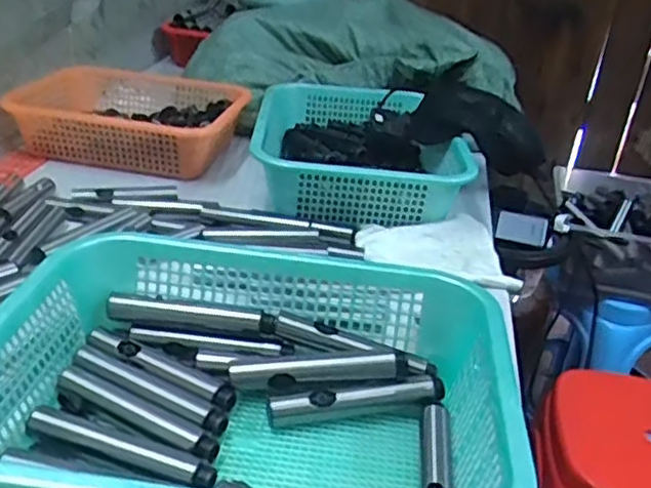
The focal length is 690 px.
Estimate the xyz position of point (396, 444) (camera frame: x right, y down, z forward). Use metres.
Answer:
(0.058, 0.165, 0.571)

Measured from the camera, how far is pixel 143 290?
0.649 metres

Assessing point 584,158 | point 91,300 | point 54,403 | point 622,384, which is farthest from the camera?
point 584,158

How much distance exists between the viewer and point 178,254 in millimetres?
644

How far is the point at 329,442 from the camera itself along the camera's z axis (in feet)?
1.834

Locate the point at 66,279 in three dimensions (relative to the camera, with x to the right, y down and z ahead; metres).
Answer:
(-0.226, 0.031, 0.602)

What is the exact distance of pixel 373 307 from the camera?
63.4 centimetres

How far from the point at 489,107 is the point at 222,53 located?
0.528 m

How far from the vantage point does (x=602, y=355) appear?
130.8cm

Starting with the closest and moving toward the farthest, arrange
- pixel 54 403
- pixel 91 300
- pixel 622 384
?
1. pixel 54 403
2. pixel 91 300
3. pixel 622 384

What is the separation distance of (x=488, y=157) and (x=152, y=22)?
0.799 meters

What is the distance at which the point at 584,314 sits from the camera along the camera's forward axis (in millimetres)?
1267

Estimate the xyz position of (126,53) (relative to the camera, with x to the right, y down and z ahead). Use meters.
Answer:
(-0.386, -0.369, 1.341)

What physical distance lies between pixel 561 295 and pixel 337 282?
2.391 ft

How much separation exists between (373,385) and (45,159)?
2.323ft

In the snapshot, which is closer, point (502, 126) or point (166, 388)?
point (166, 388)

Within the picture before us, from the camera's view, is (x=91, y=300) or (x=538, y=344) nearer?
(x=91, y=300)

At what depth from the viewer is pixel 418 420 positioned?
58.8 centimetres

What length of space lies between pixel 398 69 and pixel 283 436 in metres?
0.885

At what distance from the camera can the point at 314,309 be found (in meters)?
0.650

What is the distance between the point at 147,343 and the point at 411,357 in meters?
0.243

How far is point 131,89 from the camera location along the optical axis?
1.201 m

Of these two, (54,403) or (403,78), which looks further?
(403,78)
